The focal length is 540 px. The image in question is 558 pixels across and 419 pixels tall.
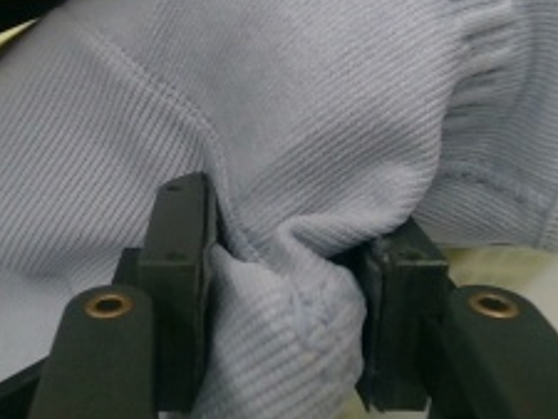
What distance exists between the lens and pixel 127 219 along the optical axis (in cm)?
9.1

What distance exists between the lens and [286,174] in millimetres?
82

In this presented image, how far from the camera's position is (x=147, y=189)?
0.091 metres

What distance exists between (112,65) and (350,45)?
1.57 inches

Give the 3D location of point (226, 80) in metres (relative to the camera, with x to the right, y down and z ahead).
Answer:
(-0.009, -0.021, 0.086)

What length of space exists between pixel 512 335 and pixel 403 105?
33mm

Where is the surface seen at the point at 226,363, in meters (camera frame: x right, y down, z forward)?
(-0.007, 0.021, 0.075)

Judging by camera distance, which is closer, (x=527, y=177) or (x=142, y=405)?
(x=142, y=405)

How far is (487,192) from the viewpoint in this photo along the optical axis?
0.316 ft

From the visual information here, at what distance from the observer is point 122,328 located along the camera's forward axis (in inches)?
2.41

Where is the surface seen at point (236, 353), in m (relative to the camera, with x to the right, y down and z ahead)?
(-0.006, 0.019, 0.074)

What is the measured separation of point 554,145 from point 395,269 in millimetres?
37

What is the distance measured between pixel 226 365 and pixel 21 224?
0.043 m

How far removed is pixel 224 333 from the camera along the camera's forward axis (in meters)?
0.076

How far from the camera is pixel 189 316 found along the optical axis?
2.77 inches

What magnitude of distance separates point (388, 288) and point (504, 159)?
0.036 meters

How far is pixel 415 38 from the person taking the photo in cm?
7.9

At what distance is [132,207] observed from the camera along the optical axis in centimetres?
9.1

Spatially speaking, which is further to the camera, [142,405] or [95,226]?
[95,226]
